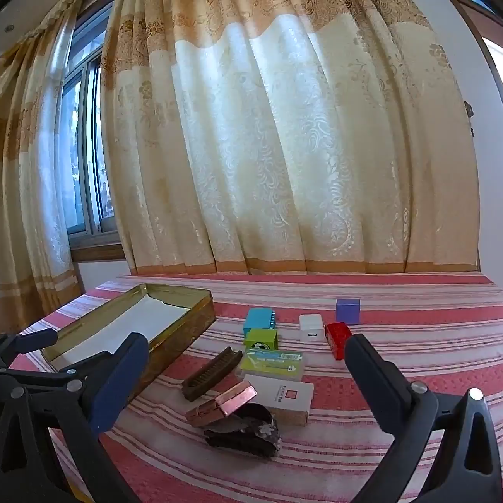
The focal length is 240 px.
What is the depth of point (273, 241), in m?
0.59
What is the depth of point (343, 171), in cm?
47.0
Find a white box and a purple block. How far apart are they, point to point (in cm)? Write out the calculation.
White box: pixel (310, 324), depth ≈ 34.5 cm
Purple block: pixel (347, 308), depth ≈ 34.9 cm
Difference in the image plane ≈ 6.5 cm
Depth difference = 34.9 − 34.5 = 0.4 cm
Total distance = √(difference in the image plane² + depth difference²) = √(6.5² + 0.4²) = 6.5 cm
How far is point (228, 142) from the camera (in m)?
0.57
